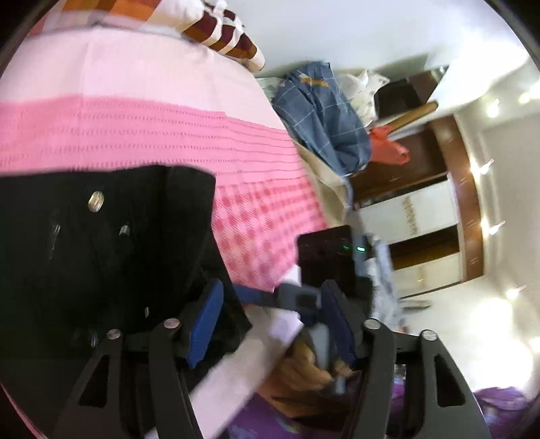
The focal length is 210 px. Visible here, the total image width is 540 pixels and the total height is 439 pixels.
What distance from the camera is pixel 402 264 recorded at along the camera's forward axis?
342.8 cm

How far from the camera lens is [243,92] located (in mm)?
382

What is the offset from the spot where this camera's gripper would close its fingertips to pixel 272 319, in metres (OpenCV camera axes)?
(0.003, 0.092, 0.142)

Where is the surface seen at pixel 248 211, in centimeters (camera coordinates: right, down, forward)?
(-3.2, -2.5, 30.1)

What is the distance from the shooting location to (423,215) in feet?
10.145

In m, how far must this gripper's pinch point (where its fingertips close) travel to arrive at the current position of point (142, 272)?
0.106

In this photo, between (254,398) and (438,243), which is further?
(438,243)

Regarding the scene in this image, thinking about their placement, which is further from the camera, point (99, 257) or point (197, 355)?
point (99, 257)

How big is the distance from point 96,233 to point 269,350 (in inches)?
9.67

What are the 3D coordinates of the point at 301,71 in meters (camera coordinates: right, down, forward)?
(0.120, -0.618, 0.641)

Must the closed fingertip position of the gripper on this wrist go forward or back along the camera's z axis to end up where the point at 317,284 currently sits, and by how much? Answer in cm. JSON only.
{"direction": "forward", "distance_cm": 10.0}

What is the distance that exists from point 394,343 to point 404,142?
4422 mm

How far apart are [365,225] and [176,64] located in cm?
408.1

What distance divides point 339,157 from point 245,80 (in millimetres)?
444

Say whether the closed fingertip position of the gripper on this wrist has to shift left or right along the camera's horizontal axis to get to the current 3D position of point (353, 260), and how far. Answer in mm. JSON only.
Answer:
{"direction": "right", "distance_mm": 84}

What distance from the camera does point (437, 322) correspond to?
2.806m

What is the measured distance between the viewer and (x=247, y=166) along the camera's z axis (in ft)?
1.071

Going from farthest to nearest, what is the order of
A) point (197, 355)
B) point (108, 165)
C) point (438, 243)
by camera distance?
point (438, 243), point (108, 165), point (197, 355)

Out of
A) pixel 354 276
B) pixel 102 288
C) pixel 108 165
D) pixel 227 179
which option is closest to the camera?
pixel 102 288

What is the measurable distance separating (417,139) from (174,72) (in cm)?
439.8

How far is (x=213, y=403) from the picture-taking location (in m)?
0.155

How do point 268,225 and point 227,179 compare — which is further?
point 268,225

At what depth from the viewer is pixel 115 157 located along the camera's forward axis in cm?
15.1

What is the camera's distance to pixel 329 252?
227 mm

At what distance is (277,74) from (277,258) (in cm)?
76.3

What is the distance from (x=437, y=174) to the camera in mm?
2857

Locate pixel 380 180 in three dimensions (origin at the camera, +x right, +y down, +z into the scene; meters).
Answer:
(2.114, -0.926, 3.524)
